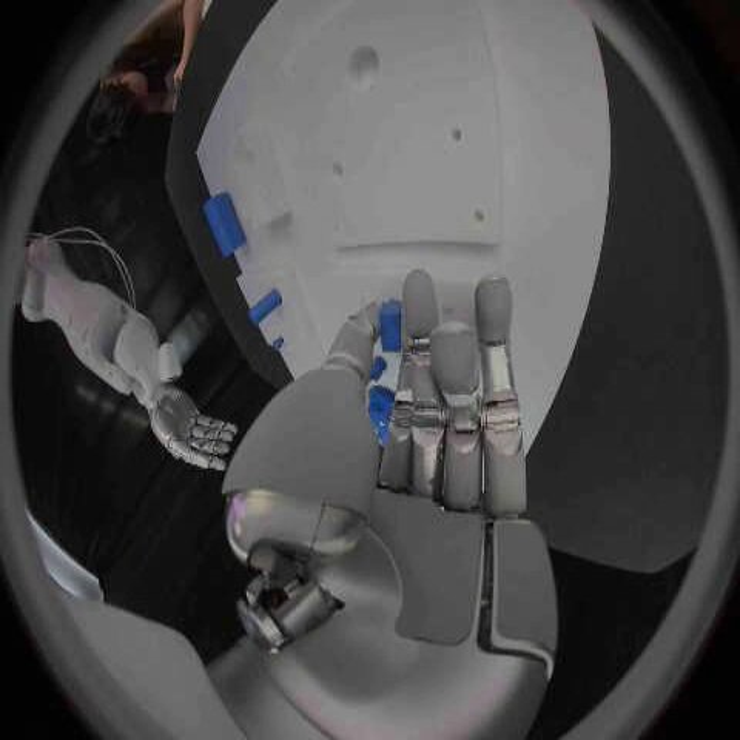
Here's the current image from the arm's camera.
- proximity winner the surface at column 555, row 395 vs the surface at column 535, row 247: The surface at column 535, row 247.
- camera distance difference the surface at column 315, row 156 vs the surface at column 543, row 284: 26mm.
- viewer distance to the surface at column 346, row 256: 151mm.
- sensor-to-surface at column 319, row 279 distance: 184mm.
